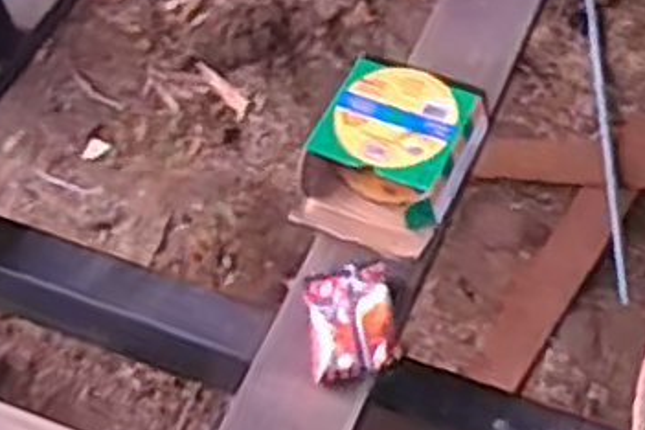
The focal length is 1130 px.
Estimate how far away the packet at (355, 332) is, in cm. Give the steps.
Opposite edges: (349, 264), (349, 382)
True size ≈ 8.7 cm
Size in the image = 382 - 264 = 118 px
Distance from the camera = focal length * true size / size in the image = 1130 * 8.7 / 118 = 83.3 cm
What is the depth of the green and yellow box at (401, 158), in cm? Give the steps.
Opposite edges: (420, 68), (355, 244)
True size ≈ 15.1 cm
Size in the image = sqrt((420 - 355)^2 + (244 - 68)^2) = 188 px
Distance from the camera = focal length * true size / size in the image = 1130 * 15.1 / 188 = 90.8 cm
